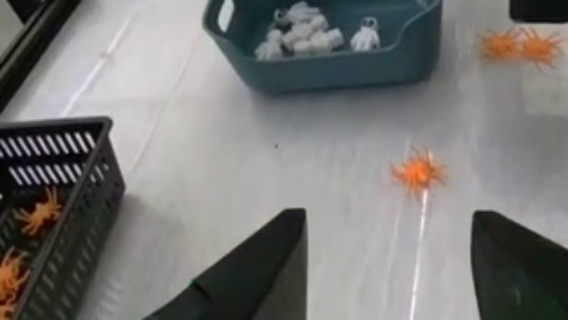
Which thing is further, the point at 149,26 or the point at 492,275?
the point at 149,26

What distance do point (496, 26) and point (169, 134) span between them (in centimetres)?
23.5

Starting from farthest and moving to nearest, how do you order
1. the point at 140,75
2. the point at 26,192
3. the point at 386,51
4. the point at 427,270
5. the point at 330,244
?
the point at 140,75 → the point at 26,192 → the point at 386,51 → the point at 330,244 → the point at 427,270

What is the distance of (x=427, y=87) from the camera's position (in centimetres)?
36.6

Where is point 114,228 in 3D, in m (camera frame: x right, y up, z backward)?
(-0.101, -0.041, -0.366)

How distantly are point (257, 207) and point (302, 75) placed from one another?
0.089 m

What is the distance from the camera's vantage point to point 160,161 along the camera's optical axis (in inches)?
15.43

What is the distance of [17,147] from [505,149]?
294mm

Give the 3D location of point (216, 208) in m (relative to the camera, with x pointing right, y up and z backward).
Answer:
(-0.039, -0.029, -0.353)

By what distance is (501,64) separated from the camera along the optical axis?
36.1cm

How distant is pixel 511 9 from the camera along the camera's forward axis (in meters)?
0.278

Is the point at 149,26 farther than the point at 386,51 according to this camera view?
Yes

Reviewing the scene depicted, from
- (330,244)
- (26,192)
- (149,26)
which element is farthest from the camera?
(149,26)

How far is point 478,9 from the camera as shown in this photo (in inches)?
15.70

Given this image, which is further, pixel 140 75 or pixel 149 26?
pixel 149 26

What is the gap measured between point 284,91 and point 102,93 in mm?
156

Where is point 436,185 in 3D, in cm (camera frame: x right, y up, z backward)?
(8.5, -1.4, -31.9)

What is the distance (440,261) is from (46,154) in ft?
0.804

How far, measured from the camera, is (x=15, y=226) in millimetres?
383

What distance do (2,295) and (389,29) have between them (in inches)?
11.45

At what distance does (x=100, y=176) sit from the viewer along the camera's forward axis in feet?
1.125

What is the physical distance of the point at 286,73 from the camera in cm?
37.1

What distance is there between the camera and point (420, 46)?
343 millimetres
